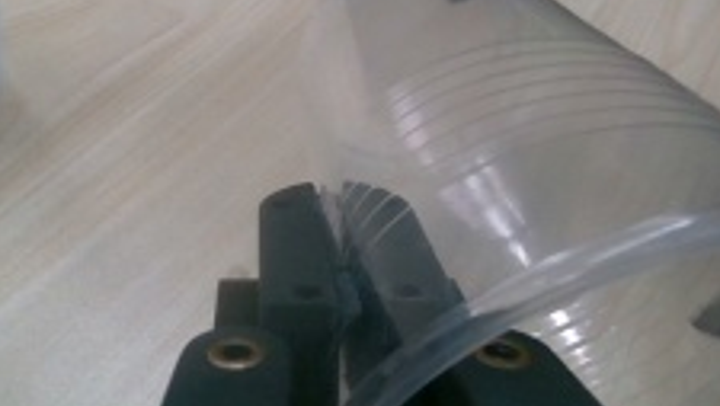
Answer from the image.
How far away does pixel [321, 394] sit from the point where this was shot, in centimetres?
About 7.8 centimetres.

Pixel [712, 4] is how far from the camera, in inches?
15.1 inches from the camera.

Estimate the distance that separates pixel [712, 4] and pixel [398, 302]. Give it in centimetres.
Roughly 37.0 centimetres in a straight line.

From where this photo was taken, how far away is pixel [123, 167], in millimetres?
198 millimetres, roughly.

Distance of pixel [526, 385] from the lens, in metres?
About 0.070 metres.

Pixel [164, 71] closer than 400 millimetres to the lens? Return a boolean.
True

